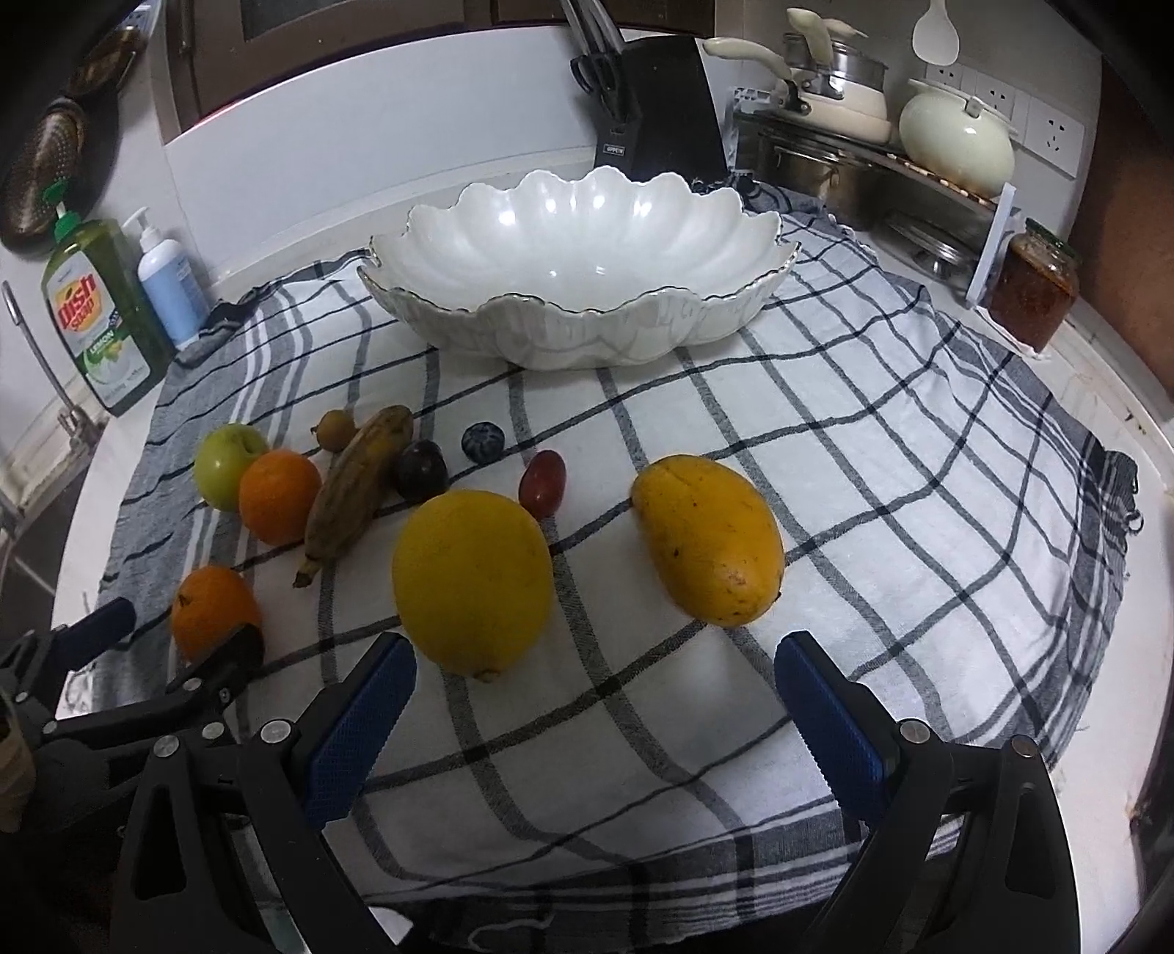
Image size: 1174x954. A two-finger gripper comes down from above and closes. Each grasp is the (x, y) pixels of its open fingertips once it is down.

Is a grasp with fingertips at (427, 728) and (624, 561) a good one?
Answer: No

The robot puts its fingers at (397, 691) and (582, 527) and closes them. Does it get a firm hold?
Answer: Yes

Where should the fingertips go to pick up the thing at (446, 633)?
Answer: [[389, 653], [577, 542]]

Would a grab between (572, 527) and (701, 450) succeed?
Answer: No

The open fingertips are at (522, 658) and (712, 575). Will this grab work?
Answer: No

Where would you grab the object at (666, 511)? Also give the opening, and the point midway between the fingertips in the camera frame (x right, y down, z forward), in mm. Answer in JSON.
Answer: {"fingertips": [[600, 504], [798, 581]], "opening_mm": 86, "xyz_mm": [42, 15, 176]}

